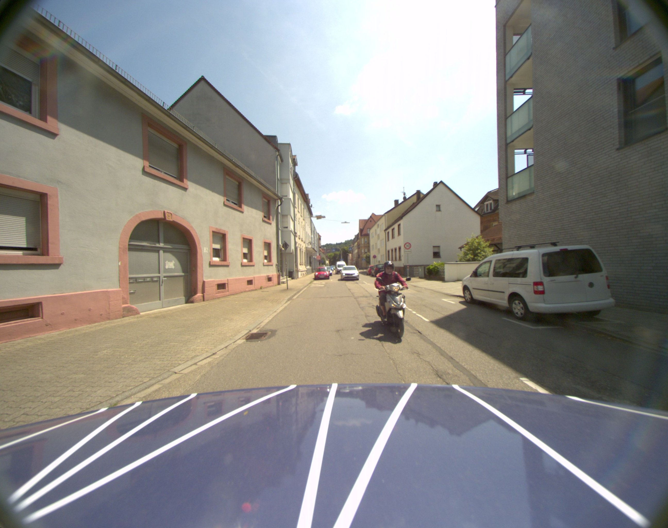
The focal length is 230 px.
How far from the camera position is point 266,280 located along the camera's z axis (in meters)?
15.7

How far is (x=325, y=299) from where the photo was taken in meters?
11.3

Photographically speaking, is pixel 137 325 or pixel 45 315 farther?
pixel 137 325

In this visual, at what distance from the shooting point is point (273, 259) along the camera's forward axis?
669 inches

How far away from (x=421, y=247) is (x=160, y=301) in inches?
1028

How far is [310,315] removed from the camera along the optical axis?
7.86m

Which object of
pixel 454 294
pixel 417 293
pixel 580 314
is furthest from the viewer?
pixel 417 293

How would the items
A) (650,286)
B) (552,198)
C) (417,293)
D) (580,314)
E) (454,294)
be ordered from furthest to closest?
1. (417,293)
2. (454,294)
3. (552,198)
4. (650,286)
5. (580,314)

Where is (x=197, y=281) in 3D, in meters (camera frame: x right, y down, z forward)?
(-5.98, 0.65, 10.16)

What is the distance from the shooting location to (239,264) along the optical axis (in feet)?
41.9

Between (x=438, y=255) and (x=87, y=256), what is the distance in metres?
29.2

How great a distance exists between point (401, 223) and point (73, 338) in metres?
28.4

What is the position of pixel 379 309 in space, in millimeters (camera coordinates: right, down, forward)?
(1055, 1025, 5632)

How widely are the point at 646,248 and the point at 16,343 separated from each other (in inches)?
578

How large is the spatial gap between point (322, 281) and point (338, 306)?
46.3 feet

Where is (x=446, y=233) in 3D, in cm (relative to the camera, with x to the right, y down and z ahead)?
(1351, -404, 2843)

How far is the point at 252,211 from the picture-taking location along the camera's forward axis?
46.8ft

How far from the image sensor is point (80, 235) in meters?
5.86

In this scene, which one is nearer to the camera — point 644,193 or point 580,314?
point 580,314

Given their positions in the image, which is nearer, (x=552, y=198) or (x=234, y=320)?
(x=234, y=320)

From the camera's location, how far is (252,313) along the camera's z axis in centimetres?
838

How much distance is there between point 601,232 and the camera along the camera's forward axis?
23.1ft

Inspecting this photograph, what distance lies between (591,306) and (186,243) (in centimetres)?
1258
